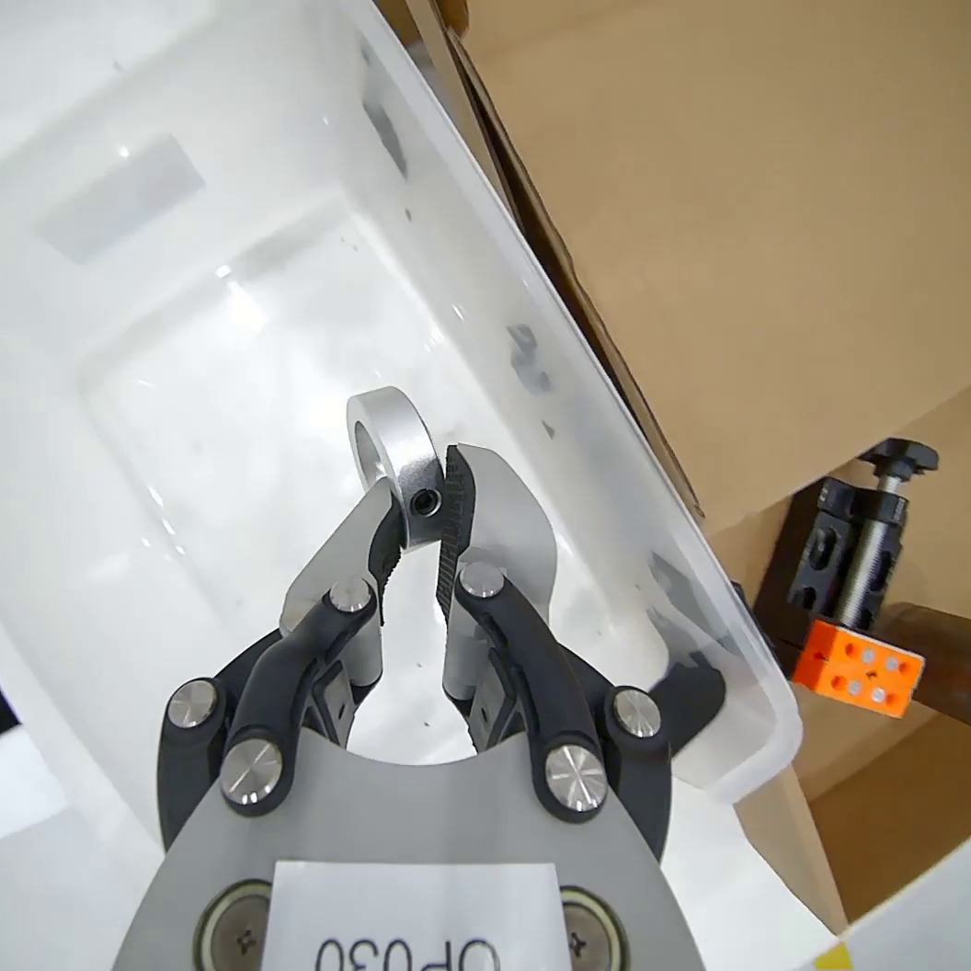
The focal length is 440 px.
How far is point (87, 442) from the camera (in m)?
0.217
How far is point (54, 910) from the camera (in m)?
0.929
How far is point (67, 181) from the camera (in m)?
0.208
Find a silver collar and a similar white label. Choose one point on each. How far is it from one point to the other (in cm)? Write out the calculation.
Silver collar: pixel (394, 441), depth ~ 11.4 cm
Similar white label: pixel (413, 919), depth ~ 4.8 cm
Difference across the image ~ 6.1 cm
Depth difference = 11.4 - 4.8 = 6.6 cm
Total distance = sqrt(difference across the image**2 + depth difference**2) = sqrt(6.1**2 + 6.6**2) = 9.0 cm
